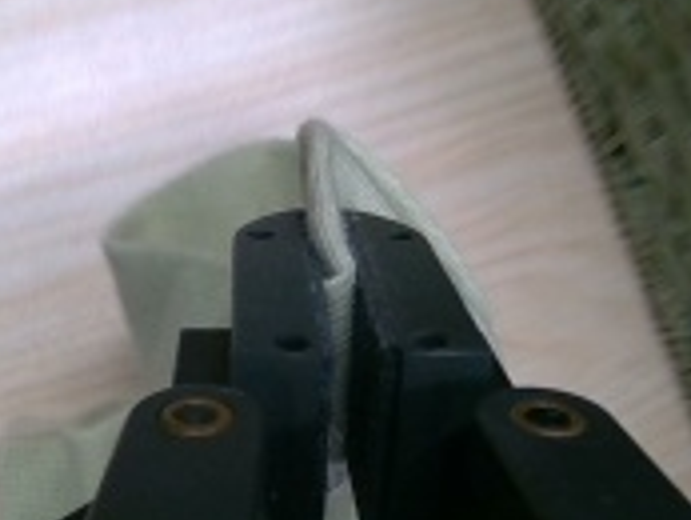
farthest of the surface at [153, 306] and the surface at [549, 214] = the surface at [549, 214]
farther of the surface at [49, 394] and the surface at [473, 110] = the surface at [473, 110]
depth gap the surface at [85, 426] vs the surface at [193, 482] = 112 millimeters
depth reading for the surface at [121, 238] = 179 millimeters
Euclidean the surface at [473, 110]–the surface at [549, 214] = 30 millimeters
